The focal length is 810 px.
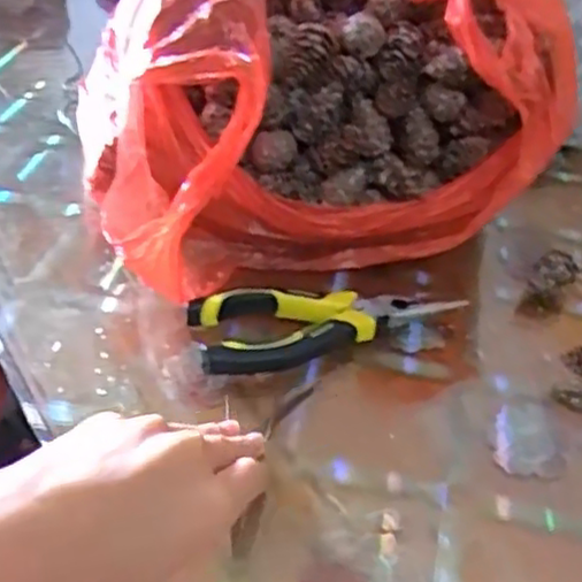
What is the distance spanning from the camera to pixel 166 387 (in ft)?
1.320

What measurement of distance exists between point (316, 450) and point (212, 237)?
0.153 m

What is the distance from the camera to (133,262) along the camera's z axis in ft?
1.435

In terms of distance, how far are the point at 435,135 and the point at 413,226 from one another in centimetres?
5.4

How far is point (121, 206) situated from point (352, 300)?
0.145 m

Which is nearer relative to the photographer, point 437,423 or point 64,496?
point 64,496

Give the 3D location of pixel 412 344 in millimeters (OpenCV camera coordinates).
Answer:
(68, 30, 461)

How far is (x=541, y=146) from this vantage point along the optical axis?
1.523ft

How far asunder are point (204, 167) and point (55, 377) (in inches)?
5.24

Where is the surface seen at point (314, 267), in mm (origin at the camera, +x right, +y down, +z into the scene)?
(14, -14, 487)

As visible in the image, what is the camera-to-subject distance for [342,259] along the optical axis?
483mm

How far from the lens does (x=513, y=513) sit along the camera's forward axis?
370 mm

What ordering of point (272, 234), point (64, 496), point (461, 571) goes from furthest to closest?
point (272, 234) → point (461, 571) → point (64, 496)

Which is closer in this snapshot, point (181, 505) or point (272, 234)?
point (181, 505)

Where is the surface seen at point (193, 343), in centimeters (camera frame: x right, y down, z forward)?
(-5.3, 2.8, 43.3)

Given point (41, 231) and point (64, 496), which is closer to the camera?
point (64, 496)

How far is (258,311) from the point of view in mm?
443

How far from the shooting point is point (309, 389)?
16.34 inches

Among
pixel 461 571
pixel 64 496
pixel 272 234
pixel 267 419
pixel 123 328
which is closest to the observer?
pixel 64 496

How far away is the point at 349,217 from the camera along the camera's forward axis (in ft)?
1.503

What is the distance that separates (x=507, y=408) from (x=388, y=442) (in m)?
0.073

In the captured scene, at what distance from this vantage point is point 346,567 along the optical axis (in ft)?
1.120
